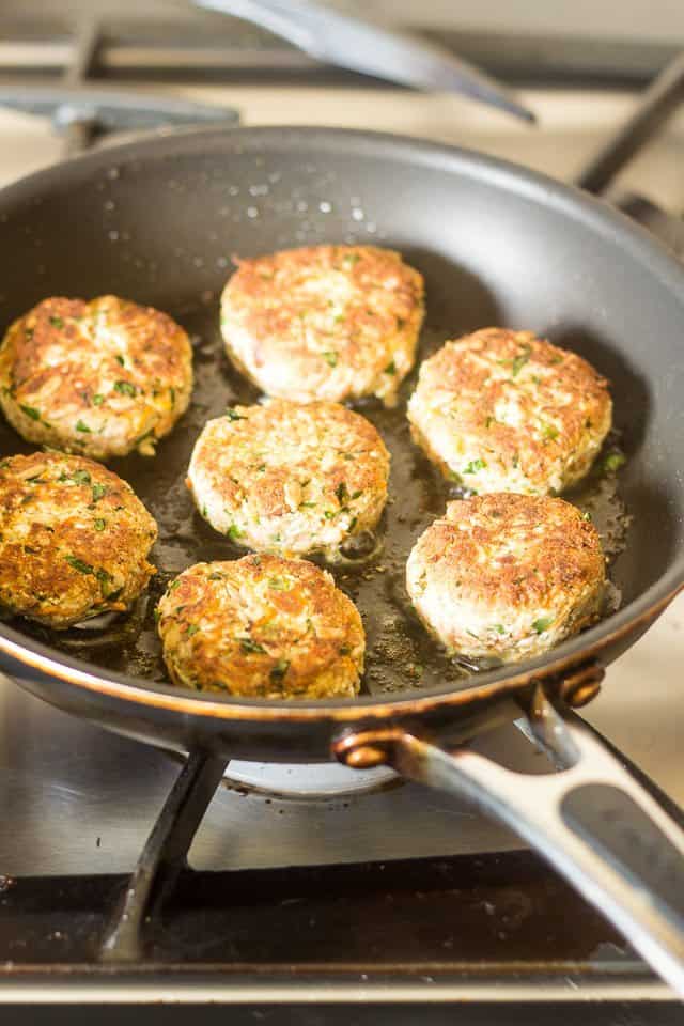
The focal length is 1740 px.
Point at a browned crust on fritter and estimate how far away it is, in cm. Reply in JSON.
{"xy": [263, 643], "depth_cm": 54.7}
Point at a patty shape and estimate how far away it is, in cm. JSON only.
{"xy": [509, 414], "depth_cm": 62.9}
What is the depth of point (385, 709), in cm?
47.6
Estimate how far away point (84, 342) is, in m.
0.647
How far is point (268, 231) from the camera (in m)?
0.701
